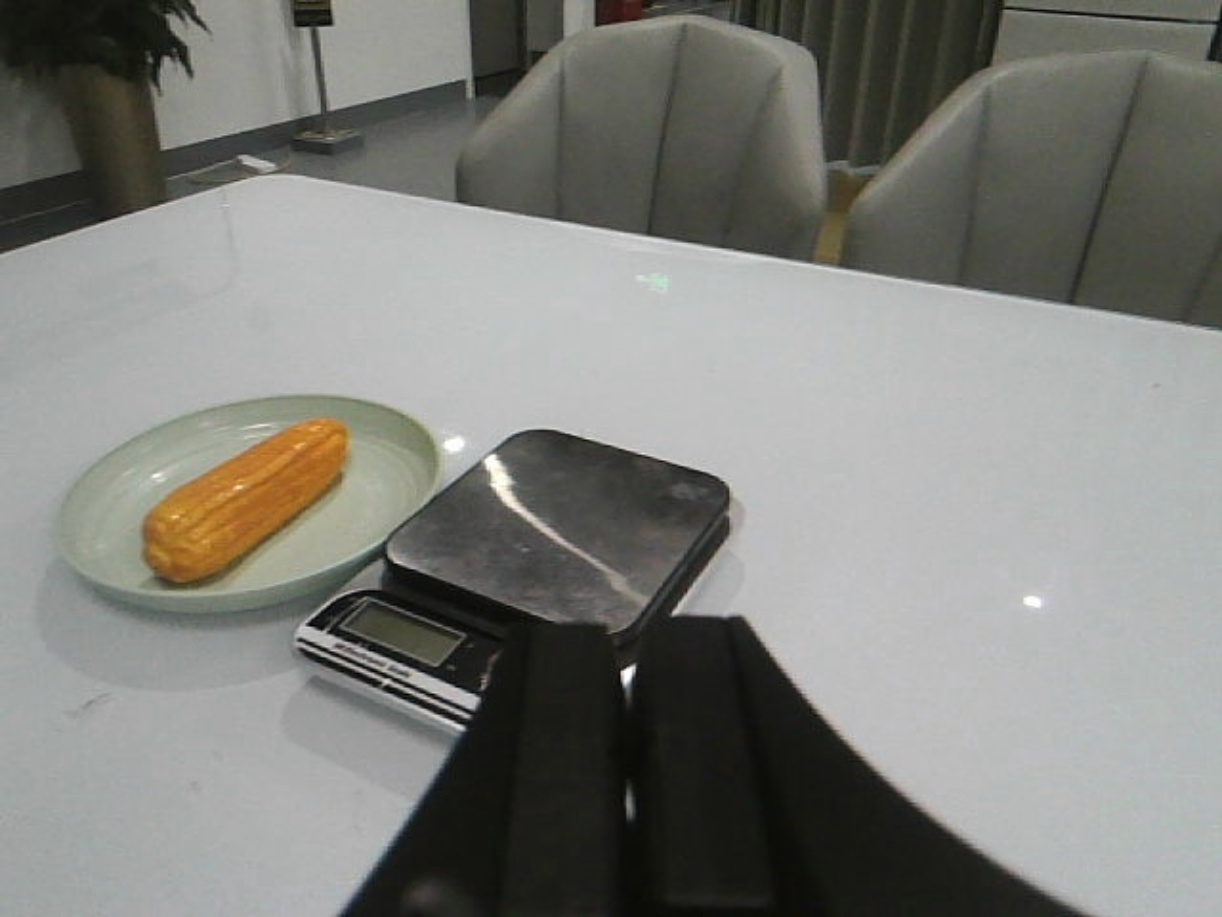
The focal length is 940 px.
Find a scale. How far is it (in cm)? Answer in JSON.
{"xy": [562, 530], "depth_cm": 45.7}
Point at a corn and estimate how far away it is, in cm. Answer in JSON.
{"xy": [226, 511], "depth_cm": 47.0}
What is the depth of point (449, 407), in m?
0.646
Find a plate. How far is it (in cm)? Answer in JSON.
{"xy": [392, 472], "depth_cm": 55.5}
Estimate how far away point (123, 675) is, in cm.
42.8
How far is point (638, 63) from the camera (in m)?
1.223
